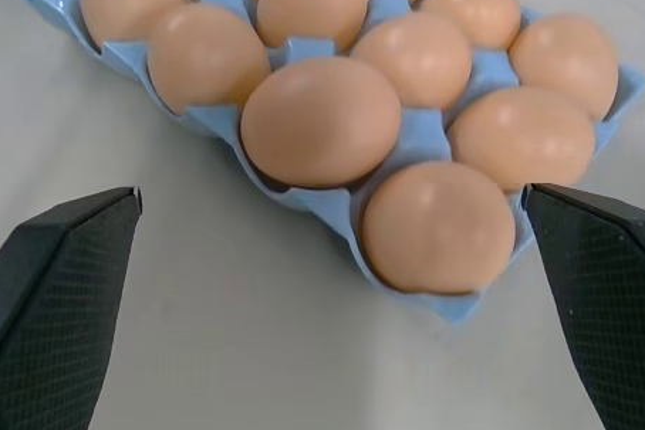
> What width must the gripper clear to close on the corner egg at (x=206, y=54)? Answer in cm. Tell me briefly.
Maybe 4 centimeters.
